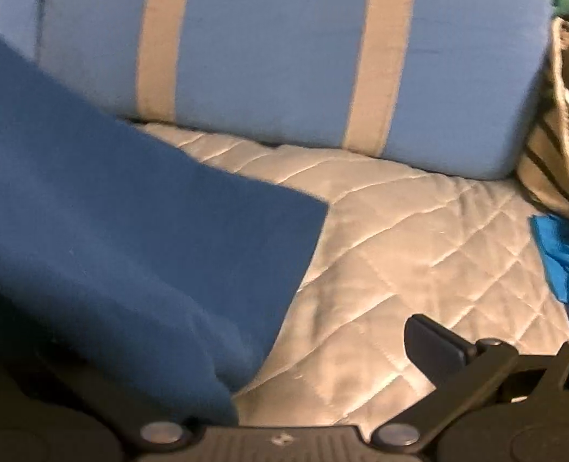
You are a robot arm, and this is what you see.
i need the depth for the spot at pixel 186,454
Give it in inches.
Approximately 2.0 inches.
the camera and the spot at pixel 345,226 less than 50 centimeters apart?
yes
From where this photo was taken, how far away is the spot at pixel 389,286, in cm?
Maybe 26.2 centimeters.
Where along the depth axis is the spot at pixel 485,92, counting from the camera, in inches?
The camera is 13.4 inches from the spot at pixel 485,92.
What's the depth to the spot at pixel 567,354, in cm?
7.6 centimeters from the camera.
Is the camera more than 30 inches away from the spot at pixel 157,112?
no
